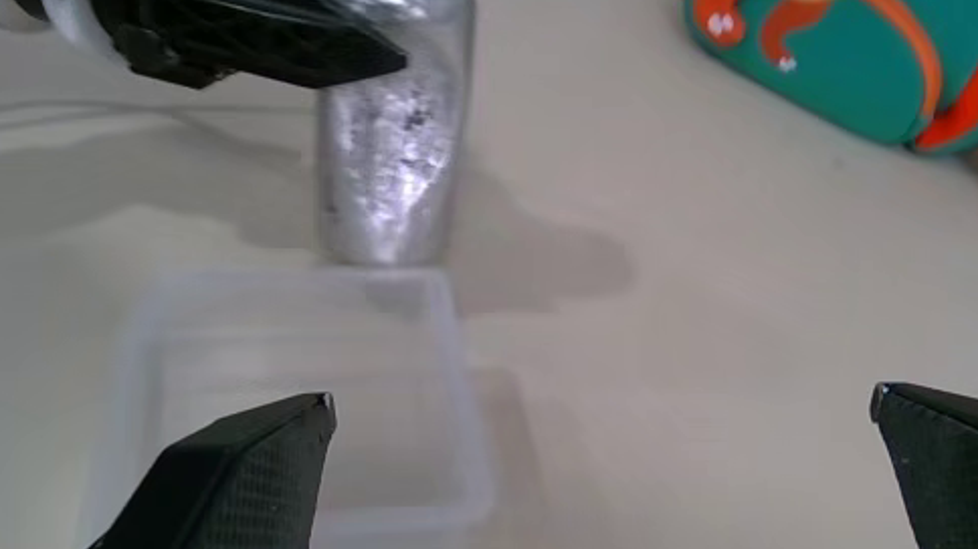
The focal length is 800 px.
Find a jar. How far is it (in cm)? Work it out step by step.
Position in the image: (395, 122)
Edge pixels: (322, 90), (469, 94)
Size in pixels = sqrt((469 - 322)^2 + (94 - 90)^2) = 147 px
Physical size: about 5.4 cm
Distance = focal length * physical size / size in pixels = 800 * 5.4 / 147 = 29.4 cm
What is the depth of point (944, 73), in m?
0.472
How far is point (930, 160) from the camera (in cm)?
51.5
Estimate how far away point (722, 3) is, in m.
0.532
